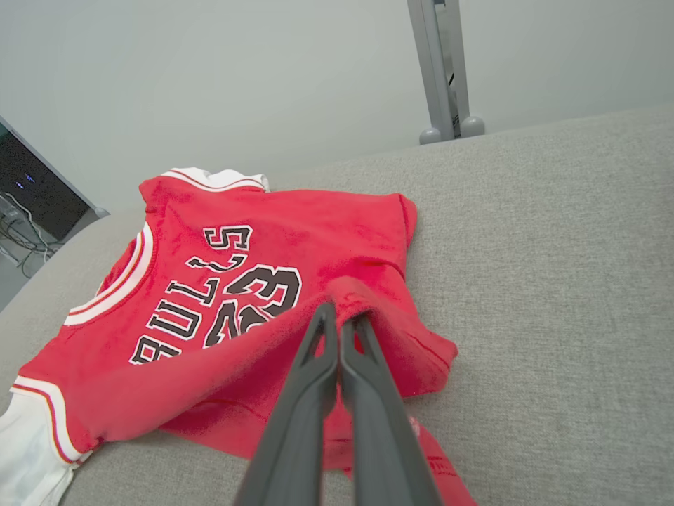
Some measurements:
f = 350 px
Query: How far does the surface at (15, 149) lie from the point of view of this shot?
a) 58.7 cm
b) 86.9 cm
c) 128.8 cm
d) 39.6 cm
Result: c) 128.8 cm
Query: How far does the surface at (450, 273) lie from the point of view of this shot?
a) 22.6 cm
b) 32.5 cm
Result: a) 22.6 cm
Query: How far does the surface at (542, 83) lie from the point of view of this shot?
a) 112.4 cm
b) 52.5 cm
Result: b) 52.5 cm
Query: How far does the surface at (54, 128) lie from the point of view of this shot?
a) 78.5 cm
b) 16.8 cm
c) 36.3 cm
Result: a) 78.5 cm
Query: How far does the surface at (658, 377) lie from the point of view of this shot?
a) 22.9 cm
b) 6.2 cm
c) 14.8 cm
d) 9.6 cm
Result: c) 14.8 cm
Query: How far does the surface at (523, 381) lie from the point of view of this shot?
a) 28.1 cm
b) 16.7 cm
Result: b) 16.7 cm
